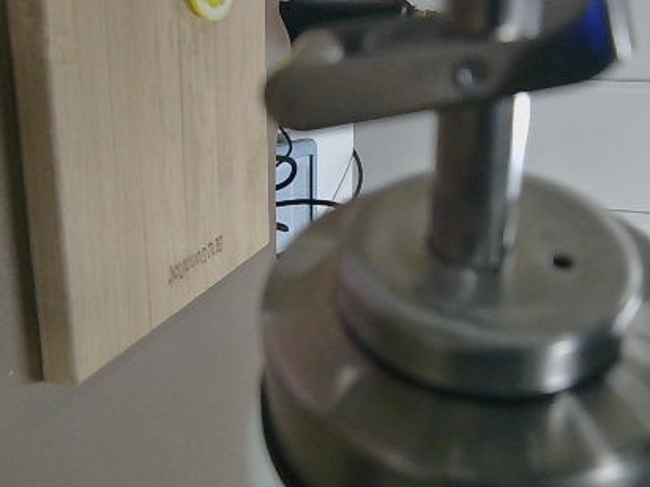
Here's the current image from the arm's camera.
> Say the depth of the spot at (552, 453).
14.9 centimeters
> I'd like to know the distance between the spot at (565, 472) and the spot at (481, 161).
6.7 centimeters
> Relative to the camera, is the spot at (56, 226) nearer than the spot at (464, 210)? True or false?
False
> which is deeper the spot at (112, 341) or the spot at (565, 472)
The spot at (112, 341)
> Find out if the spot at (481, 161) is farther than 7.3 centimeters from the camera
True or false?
True
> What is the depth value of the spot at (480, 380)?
15.3 centimeters
